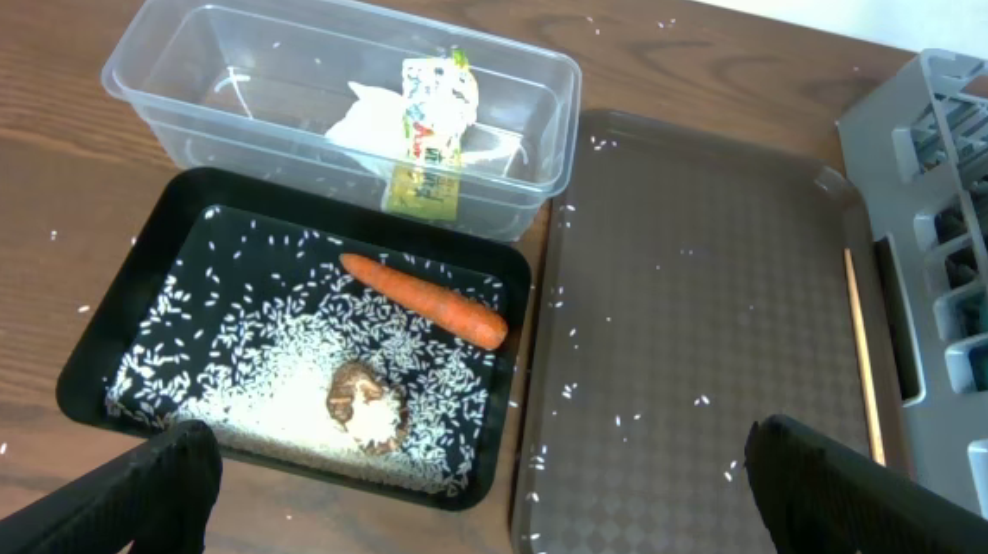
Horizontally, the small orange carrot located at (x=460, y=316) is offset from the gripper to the left.
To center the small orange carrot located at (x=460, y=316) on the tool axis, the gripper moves 2cm to the left and 15cm down.
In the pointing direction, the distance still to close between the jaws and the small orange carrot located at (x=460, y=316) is 27cm.
